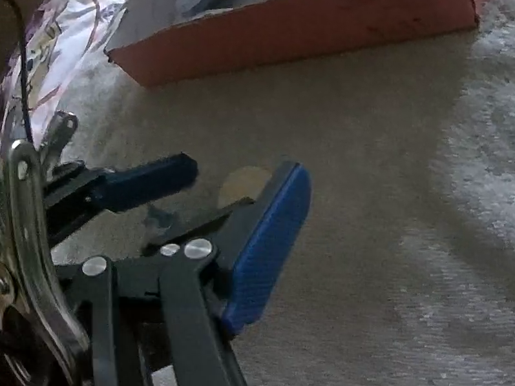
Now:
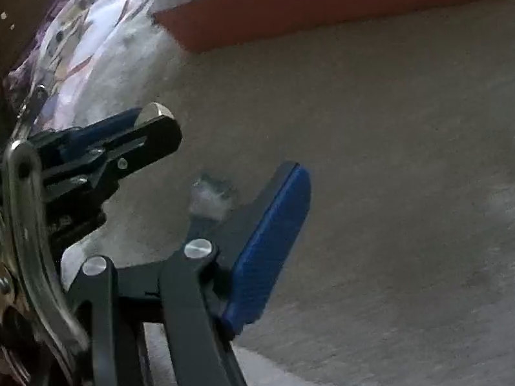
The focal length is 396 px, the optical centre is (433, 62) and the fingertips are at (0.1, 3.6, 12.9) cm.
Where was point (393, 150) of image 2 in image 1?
[327, 191]
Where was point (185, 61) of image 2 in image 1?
[141, 96]
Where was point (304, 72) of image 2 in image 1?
[245, 111]
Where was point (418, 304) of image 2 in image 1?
[339, 337]
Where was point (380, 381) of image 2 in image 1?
out of view
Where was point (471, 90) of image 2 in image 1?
[391, 133]
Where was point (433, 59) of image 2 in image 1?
[359, 101]
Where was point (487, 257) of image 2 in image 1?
[399, 296]
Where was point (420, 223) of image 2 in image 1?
[341, 262]
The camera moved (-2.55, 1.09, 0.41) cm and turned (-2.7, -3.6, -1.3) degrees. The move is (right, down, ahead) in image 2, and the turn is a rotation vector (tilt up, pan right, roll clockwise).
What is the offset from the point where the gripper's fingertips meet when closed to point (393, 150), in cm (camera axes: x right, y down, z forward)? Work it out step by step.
Same point in image 1: (327, 191)
Lens distortion: too large to triangulate
Depth ≈ 16.8 cm
Right of the camera = (x − centre x) × depth / focal length = (393 − 433) × 16.8 / 396 = -1.7 cm
Down from the camera = (y − centre y) × depth / focal length = (150 − 62) × 16.8 / 396 = 3.7 cm
Offset = (right, down, depth) − fingertips = (-1.7, 3.7, 16.8) − (0.1, 3.6, 12.9) = (-1.8, 0.1, 3.9) cm
Between the fingers? no
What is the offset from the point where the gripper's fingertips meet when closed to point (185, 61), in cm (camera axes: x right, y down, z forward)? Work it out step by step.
Same point in image 1: (141, 96)
Lens distortion: too large to triangulate
Depth ≈ 27.1 cm
Right of the camera ≈ -19.7 cm
Down from the camera ≈ -0.1 cm
Offset = (right, down, depth) − fingertips = (-19.7, -0.1, 27.1) − (0.1, 3.6, 12.9) = (-19.8, -3.7, 14.2) cm
Between the fingers? no
